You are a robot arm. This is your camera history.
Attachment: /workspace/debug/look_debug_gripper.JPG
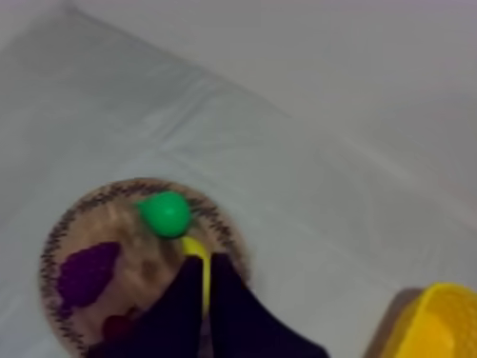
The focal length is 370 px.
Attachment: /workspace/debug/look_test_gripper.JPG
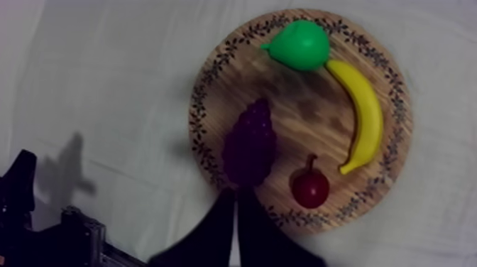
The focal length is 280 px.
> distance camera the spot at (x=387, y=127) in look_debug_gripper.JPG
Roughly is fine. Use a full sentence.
The distance from the camera to the spot at (x=387, y=127) in look_debug_gripper.JPG is 60cm.
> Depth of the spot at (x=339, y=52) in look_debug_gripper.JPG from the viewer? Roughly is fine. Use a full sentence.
In camera coordinates, the spot at (x=339, y=52) in look_debug_gripper.JPG has a depth of 55cm.
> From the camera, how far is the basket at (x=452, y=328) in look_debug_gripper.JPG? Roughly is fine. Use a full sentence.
From the lens, the basket at (x=452, y=328) in look_debug_gripper.JPG is about 48cm away.
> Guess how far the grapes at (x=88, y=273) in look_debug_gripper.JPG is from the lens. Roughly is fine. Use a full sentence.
Along the camera's viewing axis, the grapes at (x=88, y=273) in look_debug_gripper.JPG is 45cm out.
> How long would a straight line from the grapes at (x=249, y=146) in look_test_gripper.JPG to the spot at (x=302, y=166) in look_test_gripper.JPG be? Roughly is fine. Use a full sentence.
From the grapes at (x=249, y=146) in look_test_gripper.JPG to the spot at (x=302, y=166) in look_test_gripper.JPG it is 8cm.
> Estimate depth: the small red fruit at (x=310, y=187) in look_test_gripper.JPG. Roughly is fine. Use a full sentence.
Looking through the camera, the small red fruit at (x=310, y=187) in look_test_gripper.JPG is about 31cm away.
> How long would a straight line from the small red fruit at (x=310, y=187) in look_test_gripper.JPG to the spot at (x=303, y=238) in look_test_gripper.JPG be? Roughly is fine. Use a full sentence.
The small red fruit at (x=310, y=187) in look_test_gripper.JPG and the spot at (x=303, y=238) in look_test_gripper.JPG sit about 9cm from each other.
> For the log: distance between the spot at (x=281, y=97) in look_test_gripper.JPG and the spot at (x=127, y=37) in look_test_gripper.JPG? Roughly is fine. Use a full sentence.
Taking depth into account, the spot at (x=281, y=97) in look_test_gripper.JPG and the spot at (x=127, y=37) in look_test_gripper.JPG are 27cm apart.
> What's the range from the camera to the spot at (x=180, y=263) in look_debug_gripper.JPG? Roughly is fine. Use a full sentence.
The z-distance from the camera to the spot at (x=180, y=263) in look_debug_gripper.JPG is 51cm.
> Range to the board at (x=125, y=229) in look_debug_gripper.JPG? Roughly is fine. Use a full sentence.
Measured from the camera, the board at (x=125, y=229) in look_debug_gripper.JPG is 52cm away.
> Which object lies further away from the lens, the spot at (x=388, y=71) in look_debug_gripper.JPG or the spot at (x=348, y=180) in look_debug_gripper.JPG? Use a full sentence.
Of the spot at (x=388, y=71) in look_debug_gripper.JPG and the spot at (x=348, y=180) in look_debug_gripper.JPG, the camera is farther from the spot at (x=348, y=180) in look_debug_gripper.JPG.
